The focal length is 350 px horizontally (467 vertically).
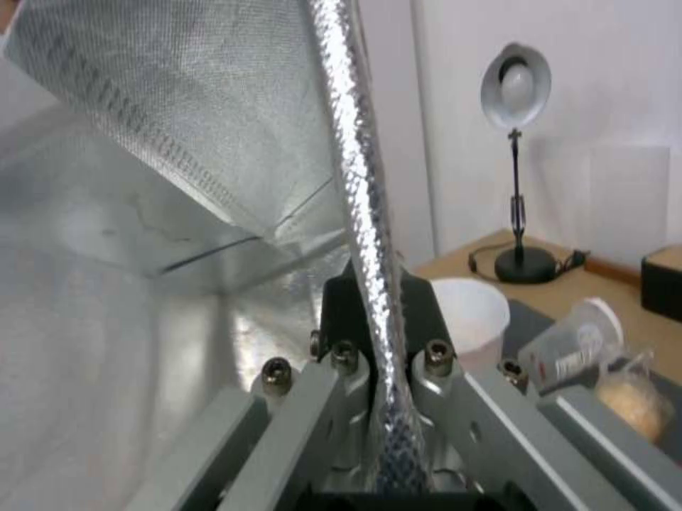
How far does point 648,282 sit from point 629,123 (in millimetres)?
258

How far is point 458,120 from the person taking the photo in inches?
47.91

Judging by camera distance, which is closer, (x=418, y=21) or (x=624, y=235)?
(x=624, y=235)

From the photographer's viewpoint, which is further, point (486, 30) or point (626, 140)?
point (486, 30)

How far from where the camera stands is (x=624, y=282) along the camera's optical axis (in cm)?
74.4

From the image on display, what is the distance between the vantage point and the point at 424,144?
143.2 centimetres

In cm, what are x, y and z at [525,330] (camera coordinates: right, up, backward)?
(36.8, -10.5, -67.5)

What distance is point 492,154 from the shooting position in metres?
1.10

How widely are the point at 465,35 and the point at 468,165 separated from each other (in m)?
0.32

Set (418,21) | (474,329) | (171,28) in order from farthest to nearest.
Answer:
(418,21), (474,329), (171,28)

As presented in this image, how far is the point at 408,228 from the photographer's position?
147.3 centimetres

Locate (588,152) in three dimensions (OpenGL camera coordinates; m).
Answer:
(0.592, 0.192, -0.803)

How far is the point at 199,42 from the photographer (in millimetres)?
120

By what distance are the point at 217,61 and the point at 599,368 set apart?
62.8 centimetres

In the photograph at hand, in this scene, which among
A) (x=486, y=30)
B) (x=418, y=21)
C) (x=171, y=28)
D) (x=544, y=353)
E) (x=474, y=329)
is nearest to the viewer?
(x=171, y=28)

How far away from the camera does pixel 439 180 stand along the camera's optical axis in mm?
1412

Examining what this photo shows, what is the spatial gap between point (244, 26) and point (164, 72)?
3.2 centimetres

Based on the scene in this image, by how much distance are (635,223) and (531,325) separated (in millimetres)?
279

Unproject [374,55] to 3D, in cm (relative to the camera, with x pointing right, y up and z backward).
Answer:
(12.8, 57.7, -128.2)

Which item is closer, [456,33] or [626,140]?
[626,140]

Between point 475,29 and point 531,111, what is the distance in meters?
0.52

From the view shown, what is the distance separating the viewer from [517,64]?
0.63 m

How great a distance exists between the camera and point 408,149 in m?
1.41
